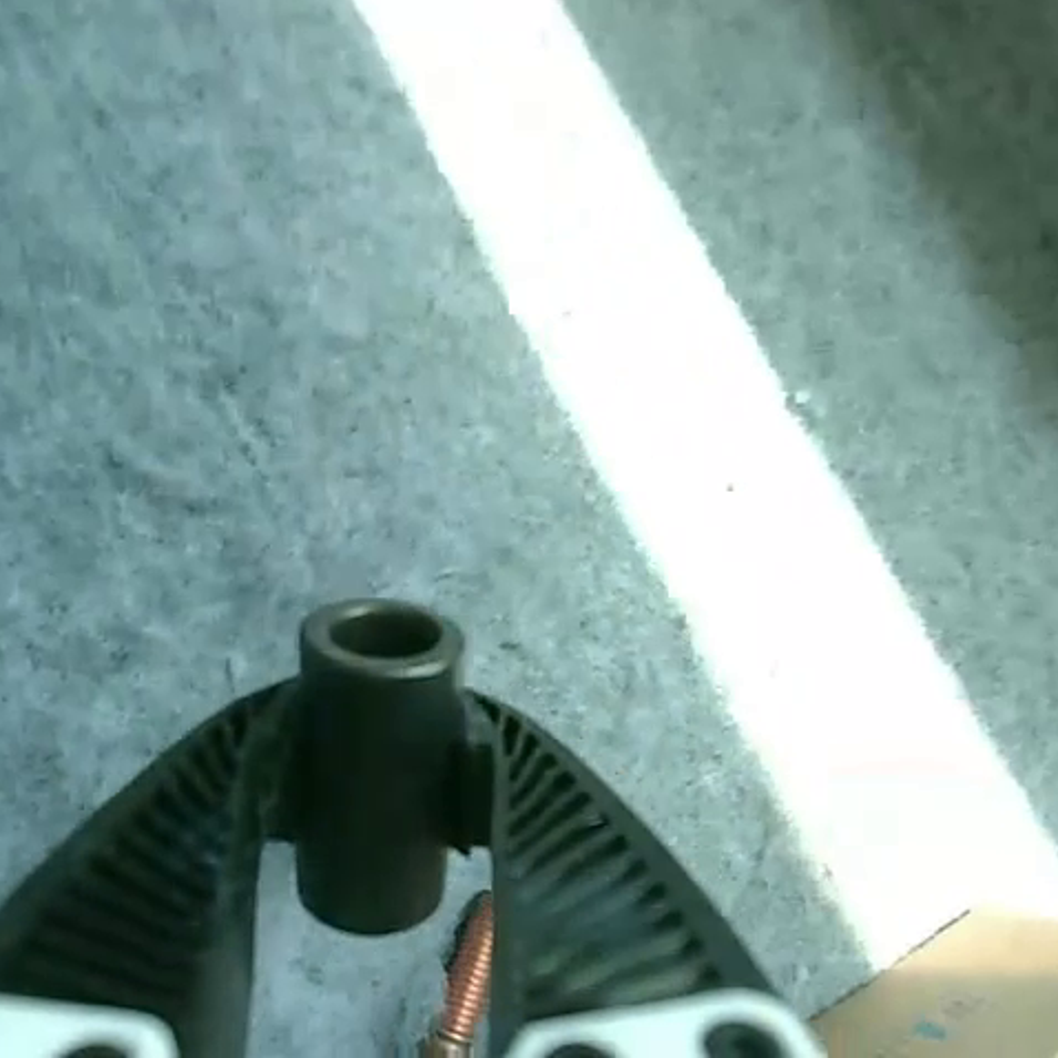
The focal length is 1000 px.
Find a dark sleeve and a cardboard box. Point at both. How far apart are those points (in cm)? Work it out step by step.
Dark sleeve: at (377, 795), depth: about 11.7 cm
Cardboard box: at (977, 999), depth: about 21.1 cm
Difference in the image plane: about 14.0 cm
Depth difference = 21.1 - 11.7 = 9.4 cm
Straight-line distance = sqrt(difference in the image plane^2 + depth difference^2) = sqrt(14.0^2 + 9.4^2) = 16.9 cm
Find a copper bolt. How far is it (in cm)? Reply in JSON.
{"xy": [459, 999], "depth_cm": 19.8}
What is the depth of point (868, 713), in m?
0.247
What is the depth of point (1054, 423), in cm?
28.1
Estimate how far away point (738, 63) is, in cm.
26.3
